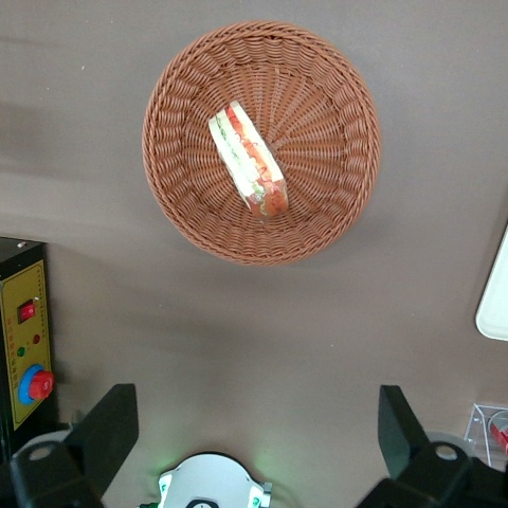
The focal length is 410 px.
the basket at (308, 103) offset from the gripper tips along pointing direction: 401 millimetres
side offset from the jaws to the basket: right by 36 millimetres
Image vertical correction to aim the gripper at the basket: up
